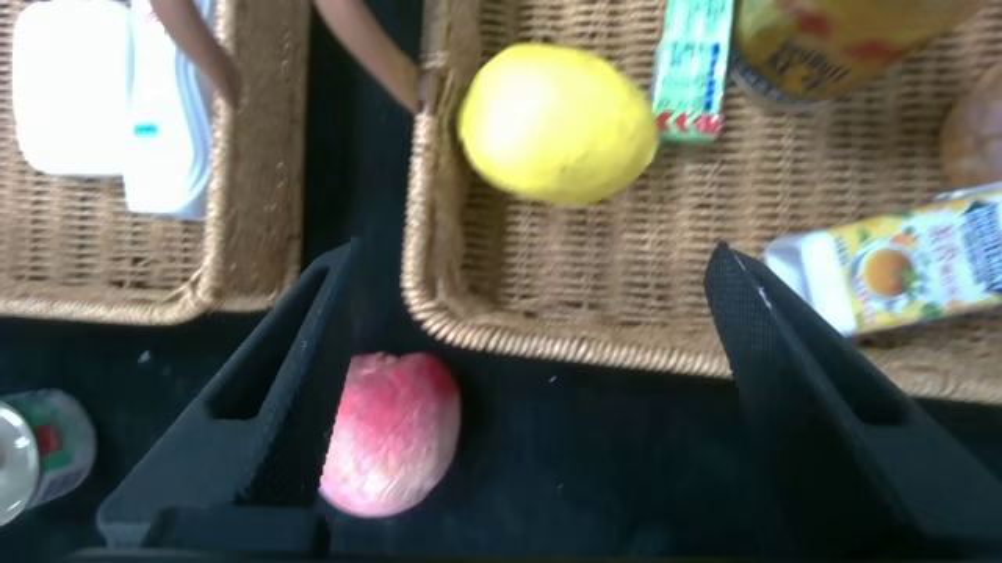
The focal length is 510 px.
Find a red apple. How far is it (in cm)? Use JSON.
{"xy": [395, 437], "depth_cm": 20.2}
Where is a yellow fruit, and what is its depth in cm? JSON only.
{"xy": [558, 125], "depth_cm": 18.6}
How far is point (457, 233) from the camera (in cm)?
22.8
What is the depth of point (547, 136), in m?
0.19
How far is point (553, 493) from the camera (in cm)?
25.1
